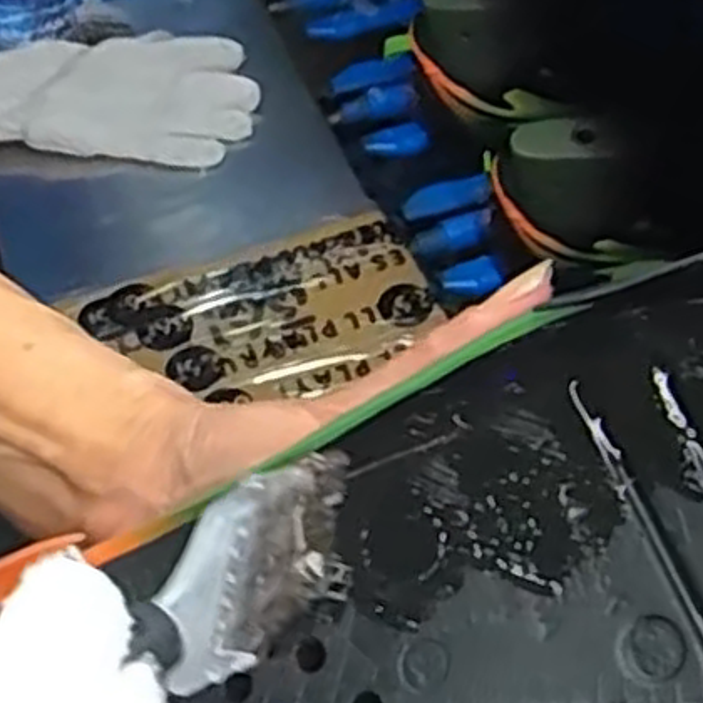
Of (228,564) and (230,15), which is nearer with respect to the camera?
(228,564)

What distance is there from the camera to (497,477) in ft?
0.801

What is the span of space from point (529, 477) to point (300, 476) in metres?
0.052

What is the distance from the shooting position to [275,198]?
73.6cm

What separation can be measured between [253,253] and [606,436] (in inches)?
19.00

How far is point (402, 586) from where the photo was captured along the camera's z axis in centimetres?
24.0

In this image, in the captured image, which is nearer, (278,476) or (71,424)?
(278,476)

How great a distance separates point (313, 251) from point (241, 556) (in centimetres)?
47.2

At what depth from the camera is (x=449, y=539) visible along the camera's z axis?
0.794 ft

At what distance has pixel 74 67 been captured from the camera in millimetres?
768

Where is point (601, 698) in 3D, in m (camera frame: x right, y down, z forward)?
(0.051, 0.070, 0.215)

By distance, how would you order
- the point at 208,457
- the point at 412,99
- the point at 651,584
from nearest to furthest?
1. the point at 651,584
2. the point at 208,457
3. the point at 412,99

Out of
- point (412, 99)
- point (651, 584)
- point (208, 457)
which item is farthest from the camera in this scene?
point (412, 99)

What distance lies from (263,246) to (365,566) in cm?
47.4

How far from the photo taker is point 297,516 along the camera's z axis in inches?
9.52

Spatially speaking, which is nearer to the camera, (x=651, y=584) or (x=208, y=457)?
(x=651, y=584)

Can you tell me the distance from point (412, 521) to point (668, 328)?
0.072 meters

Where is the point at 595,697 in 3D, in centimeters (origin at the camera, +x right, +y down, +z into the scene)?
(5.0, 7.0, 21.5)

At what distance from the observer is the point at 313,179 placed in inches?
29.38

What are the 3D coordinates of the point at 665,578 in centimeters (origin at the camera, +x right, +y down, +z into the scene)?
(6.6, 4.8, 22.3)

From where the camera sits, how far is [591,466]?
23.8 cm

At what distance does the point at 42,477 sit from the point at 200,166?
482 millimetres

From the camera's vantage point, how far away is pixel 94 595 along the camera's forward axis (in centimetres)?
20.3
